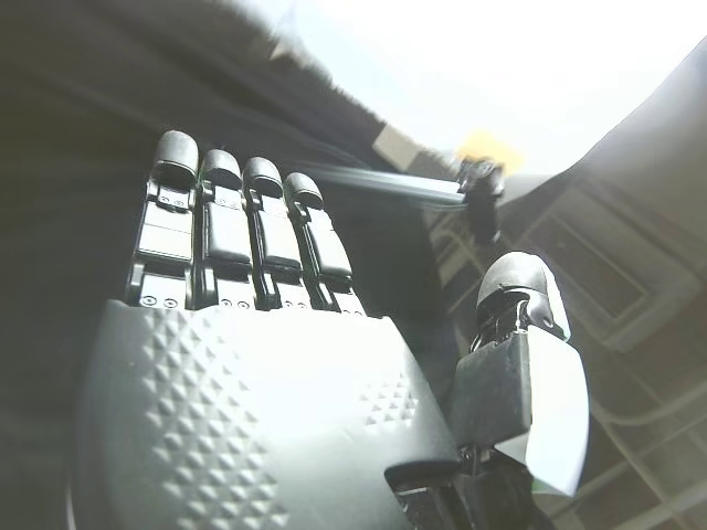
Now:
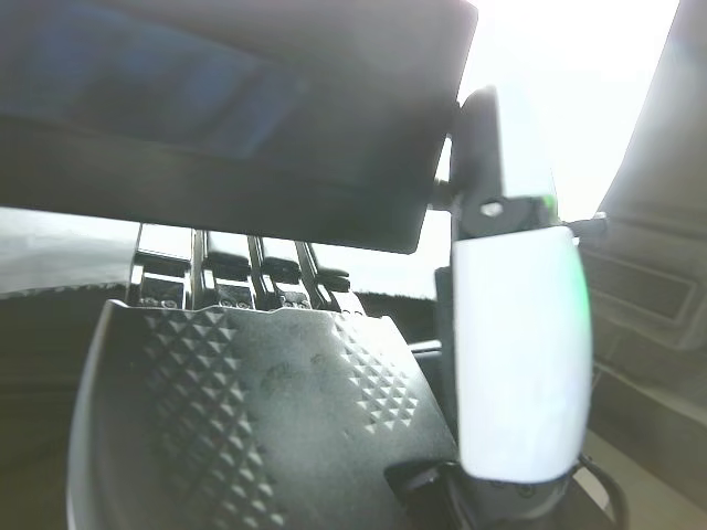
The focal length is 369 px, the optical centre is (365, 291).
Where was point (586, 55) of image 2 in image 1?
out of view
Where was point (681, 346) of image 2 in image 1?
[604, 344]
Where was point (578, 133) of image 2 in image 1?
[625, 35]
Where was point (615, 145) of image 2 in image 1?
[652, 72]
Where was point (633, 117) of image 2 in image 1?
[681, 51]
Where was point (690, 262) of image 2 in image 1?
[650, 273]
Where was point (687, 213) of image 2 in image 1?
[671, 228]
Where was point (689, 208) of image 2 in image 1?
[675, 224]
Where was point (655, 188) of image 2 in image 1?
[656, 193]
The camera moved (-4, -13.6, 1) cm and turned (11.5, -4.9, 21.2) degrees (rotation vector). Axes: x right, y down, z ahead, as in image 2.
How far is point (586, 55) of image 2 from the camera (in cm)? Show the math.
Same point in image 1: out of view, so can't triangulate
Depth by eye ≈ 46.6 cm
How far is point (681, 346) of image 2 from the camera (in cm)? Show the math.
Same point in image 1: (604, 344)
Lens distortion: too large to triangulate
Depth by eye ≈ 176.8 cm
